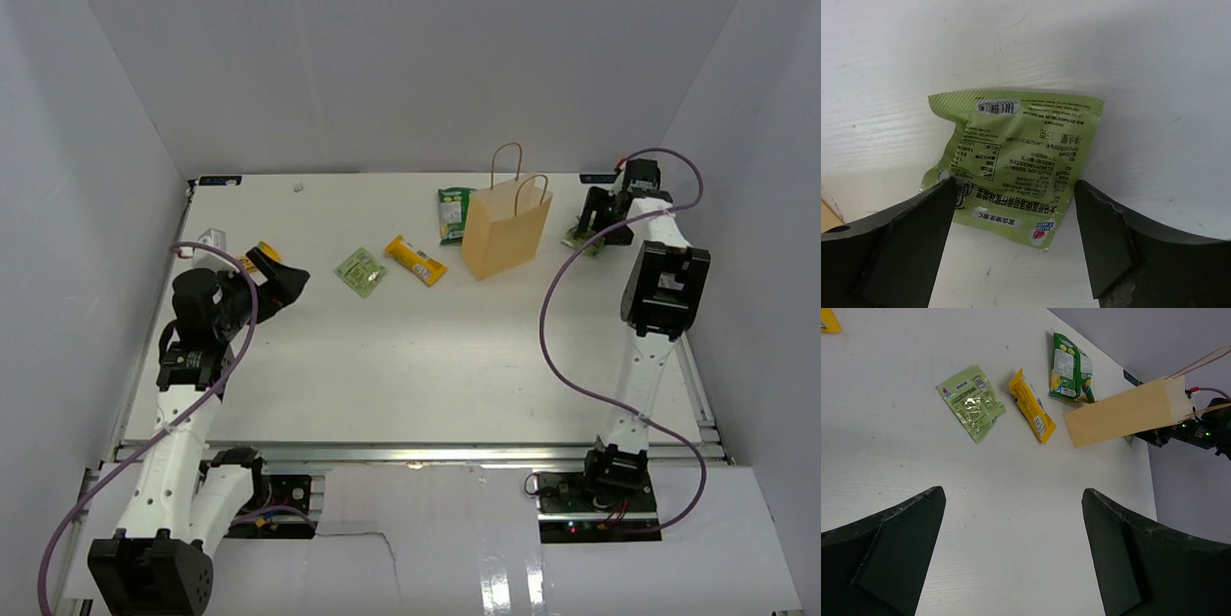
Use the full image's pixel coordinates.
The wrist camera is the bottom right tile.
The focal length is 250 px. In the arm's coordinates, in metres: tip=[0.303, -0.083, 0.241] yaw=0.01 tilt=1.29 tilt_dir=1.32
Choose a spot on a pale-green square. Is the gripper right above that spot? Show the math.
Pale-green square: at (970, 402)
Going straight down, the gripper lands at: (898, 519)
Offset right in the image ~ 0.077 m
Offset up in the image ~ 0.185 m
Image right, in the arm's axes = (cos(yaw), sin(yaw)) = (cos(0.01), sin(0.01)) = (1.000, 0.010)
Image up, in the arm's axes = (-sin(yaw), cos(yaw)) = (-0.010, 1.000)
Move = offset right * image right + offset up * image up = 0.077 * (1.000, 0.010) + 0.185 * (-0.010, 1.000) = (0.075, 0.186) m
Target = tip + move = (0.303, -0.083) + (0.075, 0.186) = (0.378, 0.103) m
Distance to move = sqrt(0.075**2 + 0.186**2) = 0.201 m
Lined up (within 0.02 m)? 0.201 >= 0.02, so no
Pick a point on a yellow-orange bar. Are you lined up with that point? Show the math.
Yellow-orange bar: at (1031, 413)
Going straight down, the gripper lands at: (898, 519)
Offset right in the image ~ 0.197 m
Offset up in the image ~ 0.204 m
Image right, in the arm's axes = (cos(yaw), sin(yaw)) = (cos(0.01), sin(0.01)) = (1.000, 0.010)
Image up, in the arm's axes = (-sin(yaw), cos(yaw)) = (-0.010, 1.000)
Move = offset right * image right + offset up * image up = 0.197 * (1.000, 0.010) + 0.204 * (-0.010, 1.000) = (0.195, 0.206) m
Target = tip + move = (0.303, -0.083) + (0.195, 0.206) = (0.498, 0.123) m
Distance to move = sqrt(0.195**2 + 0.206**2) = 0.284 m
Lined up (within 0.02 m)? 0.284 >= 0.02, so no
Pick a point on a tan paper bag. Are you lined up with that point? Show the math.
Tan paper bag: at (1128, 412)
Going straight down, the gripper lands at: (898, 519)
Offset right in the image ~ 0.326 m
Offset up in the image ~ 0.203 m
Image right, in the arm's axes = (cos(yaw), sin(yaw)) = (cos(0.01), sin(0.01)) = (1.000, 0.010)
Image up, in the arm's axes = (-sin(yaw), cos(yaw)) = (-0.010, 1.000)
Move = offset right * image right + offset up * image up = 0.326 * (1.000, 0.010) + 0.203 * (-0.010, 1.000) = (0.324, 0.206) m
Target = tip + move = (0.303, -0.083) + (0.324, 0.206) = (0.627, 0.123) m
Distance to move = sqrt(0.324**2 + 0.206**2) = 0.384 m
Lined up (within 0.02 m)? 0.384 >= 0.02, so no
